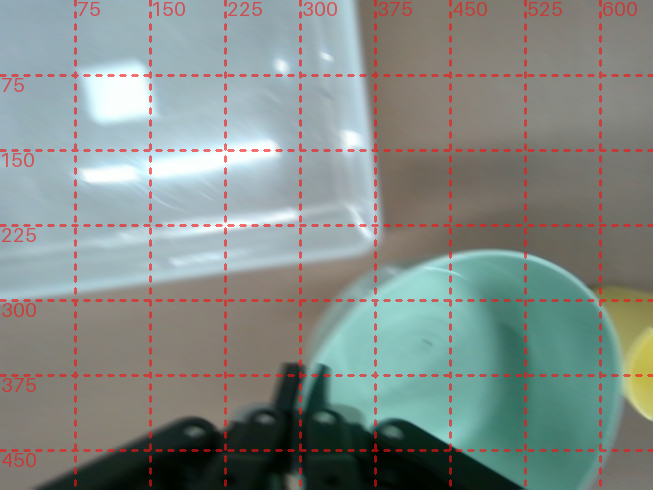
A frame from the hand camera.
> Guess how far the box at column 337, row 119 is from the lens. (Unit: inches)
~11.2in.
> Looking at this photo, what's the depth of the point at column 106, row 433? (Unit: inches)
~13.0in.
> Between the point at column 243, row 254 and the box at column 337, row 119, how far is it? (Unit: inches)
~4.6in.
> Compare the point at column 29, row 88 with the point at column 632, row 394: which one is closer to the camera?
The point at column 632, row 394.
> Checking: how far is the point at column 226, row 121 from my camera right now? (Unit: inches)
~11.3in.
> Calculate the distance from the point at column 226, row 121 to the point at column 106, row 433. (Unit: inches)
~10.6in.
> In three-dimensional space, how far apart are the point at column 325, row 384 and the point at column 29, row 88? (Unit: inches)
~11.7in.
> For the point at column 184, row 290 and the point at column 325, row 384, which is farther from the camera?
The point at column 184, row 290.
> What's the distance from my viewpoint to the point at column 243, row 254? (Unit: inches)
~11.8in.
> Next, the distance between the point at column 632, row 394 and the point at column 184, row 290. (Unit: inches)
~12.2in.
